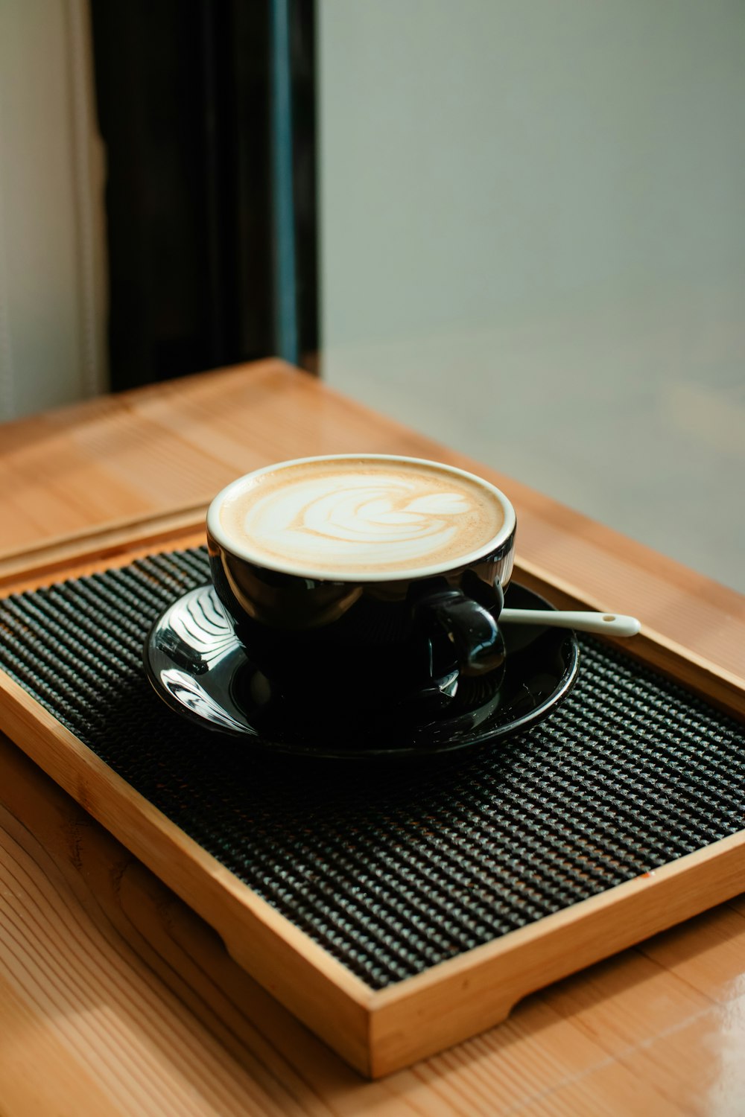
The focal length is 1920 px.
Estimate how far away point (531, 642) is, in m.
0.72
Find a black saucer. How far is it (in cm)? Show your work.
Pixel: (285, 727)
Endpoints: (151, 680), (563, 697)
Apparent size = sqrt((563 - 151)^2 + (697 - 680)^2) = 412 px
Real size: about 14.9 cm
Distance = focal length * real size / apparent size = 1920 * 14.9 / 412 = 69.4 cm
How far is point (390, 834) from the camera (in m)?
0.65
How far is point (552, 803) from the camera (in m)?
0.66
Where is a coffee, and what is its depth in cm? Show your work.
Pixel: (359, 516)
Endpoints: (220, 518), (503, 514)
Apparent size = sqrt((503 - 220)^2 + (518 - 514)^2) = 283 px
Real size: about 10.4 cm
Distance = focal length * real size / apparent size = 1920 * 10.4 / 283 = 70.6 cm
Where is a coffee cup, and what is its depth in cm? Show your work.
Pixel: (366, 576)
Endpoints: (209, 547), (501, 603)
Apparent size = sqrt((501 - 209)^2 + (603 - 547)^2) = 297 px
Real size: about 10.5 cm
Distance = focal length * real size / apparent size = 1920 * 10.5 / 297 = 67.9 cm
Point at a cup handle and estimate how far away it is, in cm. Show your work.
Pixel: (463, 630)
Endpoints: (429, 594), (499, 667)
Apparent size = sqrt((499 - 429)^2 + (667 - 594)^2) = 101 px
Real size: about 3.4 cm
Distance = focal length * real size / apparent size = 1920 * 3.4 / 101 = 64.6 cm
